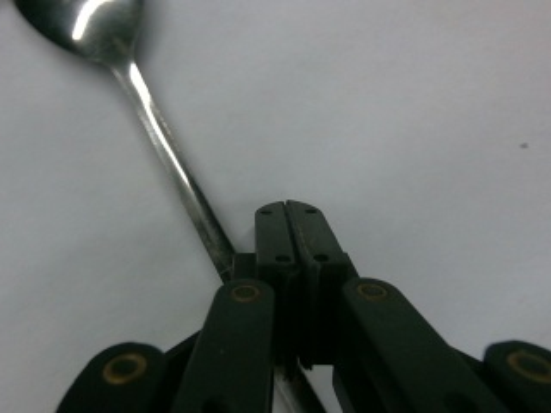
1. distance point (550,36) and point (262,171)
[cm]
Around 10.3 centimeters
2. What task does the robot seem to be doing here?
It seems to be reaching for or picking up a metal spoon.
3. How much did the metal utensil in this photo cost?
The photo can't tell its price.
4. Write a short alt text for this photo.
A black robotic gripper with closed jaws is over a shiny metal spoon on a plain pale surface.
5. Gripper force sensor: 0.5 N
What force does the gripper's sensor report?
0.5 N
